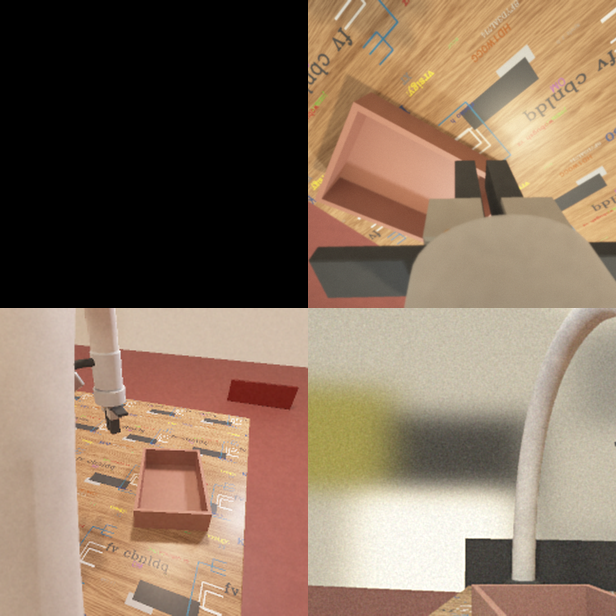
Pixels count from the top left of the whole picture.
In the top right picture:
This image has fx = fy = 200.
What's the distance from my viewpoint to the bin at pixel (393,167)? -> About 33.3 cm
Depth estimate for the point at (383,53), please. -> About 25.8 cm
depth from camera for the point at (595,81) -> About 28.8 cm
